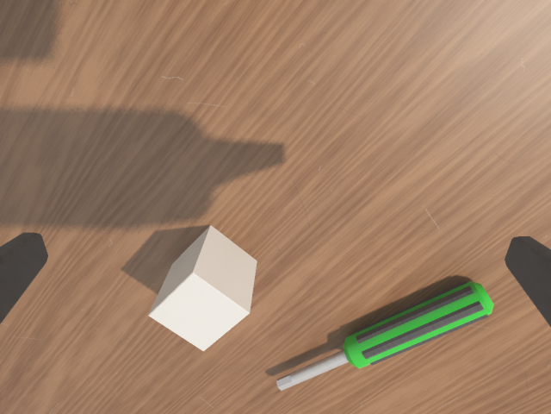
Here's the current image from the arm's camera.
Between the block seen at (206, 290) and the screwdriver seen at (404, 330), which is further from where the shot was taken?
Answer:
the screwdriver
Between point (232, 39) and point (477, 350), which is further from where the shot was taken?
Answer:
point (477, 350)
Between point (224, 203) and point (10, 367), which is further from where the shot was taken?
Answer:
point (10, 367)
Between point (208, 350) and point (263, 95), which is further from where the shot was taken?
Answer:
point (208, 350)
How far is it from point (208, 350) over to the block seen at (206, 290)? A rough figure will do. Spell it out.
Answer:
eighty-eight millimetres
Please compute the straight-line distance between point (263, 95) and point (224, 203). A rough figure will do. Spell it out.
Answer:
fifty-four millimetres
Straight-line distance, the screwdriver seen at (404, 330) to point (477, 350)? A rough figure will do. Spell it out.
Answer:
fifty-nine millimetres
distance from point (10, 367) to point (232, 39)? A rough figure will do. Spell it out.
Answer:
two hundred forty-two millimetres
